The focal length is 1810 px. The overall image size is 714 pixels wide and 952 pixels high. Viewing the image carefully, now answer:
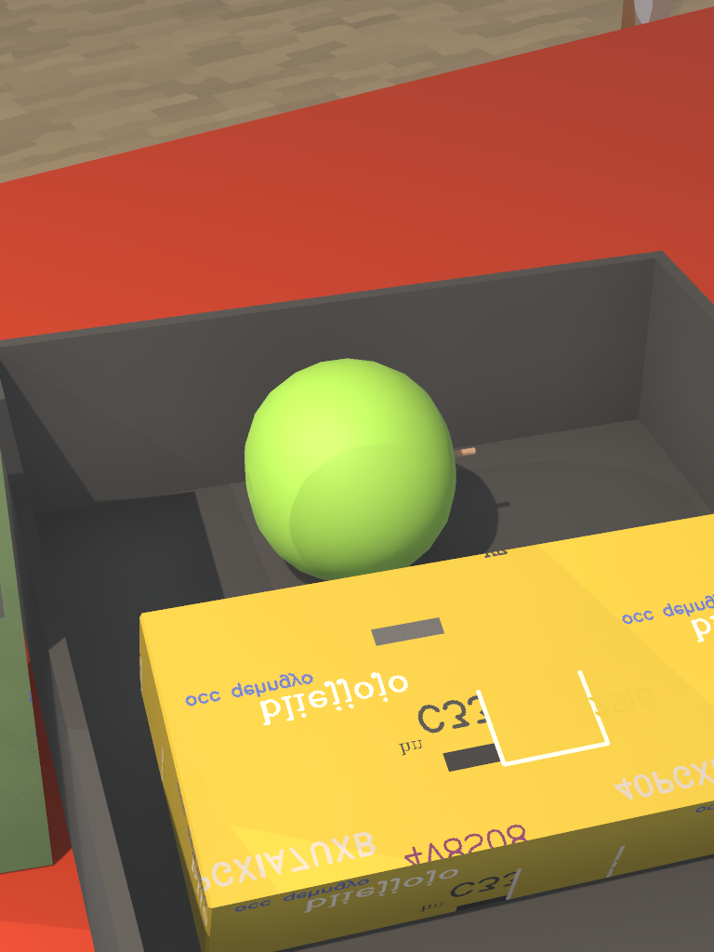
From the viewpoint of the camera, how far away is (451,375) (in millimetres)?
688

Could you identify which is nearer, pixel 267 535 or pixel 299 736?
pixel 299 736

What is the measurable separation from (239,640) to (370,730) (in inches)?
1.81

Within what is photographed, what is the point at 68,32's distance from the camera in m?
3.698

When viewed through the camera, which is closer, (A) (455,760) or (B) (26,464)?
(A) (455,760)

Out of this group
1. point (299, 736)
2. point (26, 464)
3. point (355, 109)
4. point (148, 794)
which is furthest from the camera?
point (355, 109)

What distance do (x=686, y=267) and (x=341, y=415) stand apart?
308mm

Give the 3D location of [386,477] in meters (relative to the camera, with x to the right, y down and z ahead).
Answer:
(0.010, 0.000, 0.588)

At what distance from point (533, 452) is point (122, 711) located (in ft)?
0.688

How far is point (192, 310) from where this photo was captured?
0.807 metres

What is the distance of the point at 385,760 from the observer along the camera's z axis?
492 millimetres

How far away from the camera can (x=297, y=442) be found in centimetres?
59.1

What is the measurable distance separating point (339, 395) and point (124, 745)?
13.3cm

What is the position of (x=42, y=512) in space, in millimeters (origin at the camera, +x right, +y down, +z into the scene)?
(-117, 14, 669)

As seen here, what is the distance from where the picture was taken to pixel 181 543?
0.654 metres

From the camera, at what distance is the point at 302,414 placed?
0.595 metres

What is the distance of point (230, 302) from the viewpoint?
813 millimetres

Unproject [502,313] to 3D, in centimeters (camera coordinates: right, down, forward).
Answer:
(5.5, -6.1, 68.0)

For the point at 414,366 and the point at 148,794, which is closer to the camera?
the point at 148,794

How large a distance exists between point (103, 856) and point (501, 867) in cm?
12.0

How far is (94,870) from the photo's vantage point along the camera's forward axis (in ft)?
1.466

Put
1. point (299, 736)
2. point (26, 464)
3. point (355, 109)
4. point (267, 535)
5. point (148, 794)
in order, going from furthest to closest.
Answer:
1. point (355, 109)
2. point (26, 464)
3. point (267, 535)
4. point (148, 794)
5. point (299, 736)

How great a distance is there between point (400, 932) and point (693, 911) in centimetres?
8.3
